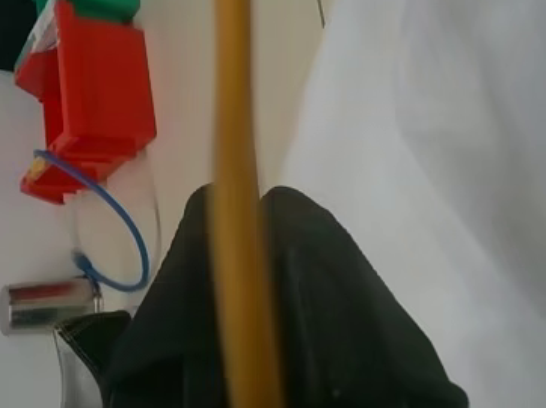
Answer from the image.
Question: nearer the camera? the point at (47, 273) or the point at (528, 41)
Tell me briefly.
Answer: It's the point at (528, 41).

Question: whats closer to the camera the point at (394, 38) or the point at (77, 231)
Tell me briefly.
Answer: The point at (394, 38) is closest.

Question: At what distance from the camera does the point at (435, 24) appear? Give it in inches. Tell me briefly.
Answer: Around 8.9in.

Question: If you measured straight from the point at (435, 24) to the point at (528, 41) with a ruler, what would you get? Give it in inches. Tell me briefly.
Answer: It's about 1.4in.

Question: What distance is the point at (370, 134) from the camera at? Give it in inches. Tell me briefly.
Answer: It's about 10.1in away.

Question: So how far away from us is the point at (417, 252) in this picture? Give it in inches. Tell me briefly.
Answer: It's roughly 9.5in from the lens.

